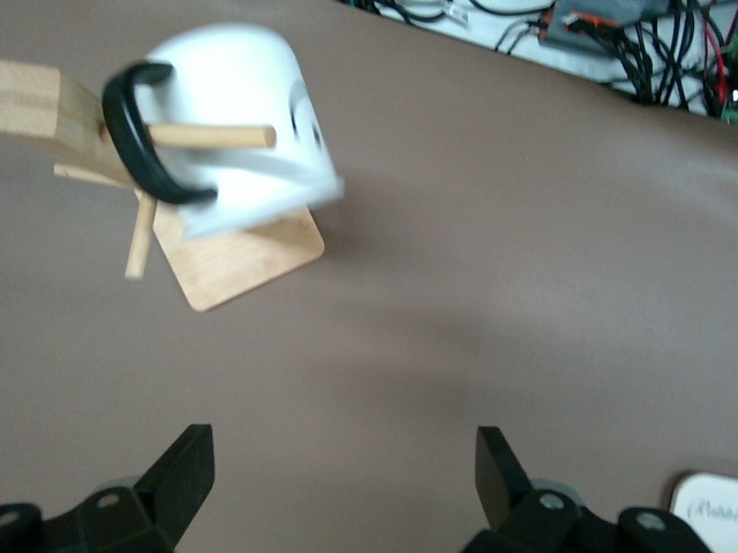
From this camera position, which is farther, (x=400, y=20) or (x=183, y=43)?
(x=400, y=20)

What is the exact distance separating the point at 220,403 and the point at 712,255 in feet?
2.024

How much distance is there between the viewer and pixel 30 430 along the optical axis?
1.586 ft

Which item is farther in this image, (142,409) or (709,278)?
(709,278)

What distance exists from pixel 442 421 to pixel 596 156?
0.367 metres

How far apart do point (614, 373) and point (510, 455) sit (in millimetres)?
487

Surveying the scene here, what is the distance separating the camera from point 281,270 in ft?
1.627

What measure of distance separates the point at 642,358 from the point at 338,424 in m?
0.378

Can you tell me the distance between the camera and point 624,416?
0.542m

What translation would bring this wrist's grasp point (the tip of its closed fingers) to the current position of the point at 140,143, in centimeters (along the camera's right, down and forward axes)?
(-8.2, -11.7, 1.2)

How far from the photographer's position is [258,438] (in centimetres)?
50.5

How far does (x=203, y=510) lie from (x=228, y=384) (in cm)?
14.7

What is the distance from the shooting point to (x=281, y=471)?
1.665 feet

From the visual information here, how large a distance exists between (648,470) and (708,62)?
1.639 ft

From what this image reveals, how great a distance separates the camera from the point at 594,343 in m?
0.537

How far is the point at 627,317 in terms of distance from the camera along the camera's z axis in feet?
1.772

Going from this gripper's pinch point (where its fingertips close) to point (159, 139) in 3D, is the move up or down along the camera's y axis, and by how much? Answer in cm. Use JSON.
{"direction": "up", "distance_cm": 12.1}

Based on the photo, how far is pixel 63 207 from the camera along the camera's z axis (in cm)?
48.4

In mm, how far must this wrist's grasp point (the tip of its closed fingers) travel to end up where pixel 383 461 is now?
383

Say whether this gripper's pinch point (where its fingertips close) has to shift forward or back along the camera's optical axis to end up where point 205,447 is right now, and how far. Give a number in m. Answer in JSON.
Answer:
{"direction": "back", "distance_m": 0.020}

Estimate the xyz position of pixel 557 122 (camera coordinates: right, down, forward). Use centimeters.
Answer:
(22.0, -18.9, 53.0)

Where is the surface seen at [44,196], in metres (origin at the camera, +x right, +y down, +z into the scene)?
(-0.357, -0.093, 0.482)

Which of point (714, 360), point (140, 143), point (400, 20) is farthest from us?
point (714, 360)

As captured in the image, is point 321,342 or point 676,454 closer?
point 321,342

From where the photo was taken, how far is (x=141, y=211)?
0.278 metres

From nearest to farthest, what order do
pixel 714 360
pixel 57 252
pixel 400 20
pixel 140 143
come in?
pixel 140 143
pixel 57 252
pixel 400 20
pixel 714 360

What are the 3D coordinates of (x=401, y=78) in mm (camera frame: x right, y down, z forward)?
(34, -234, 513)
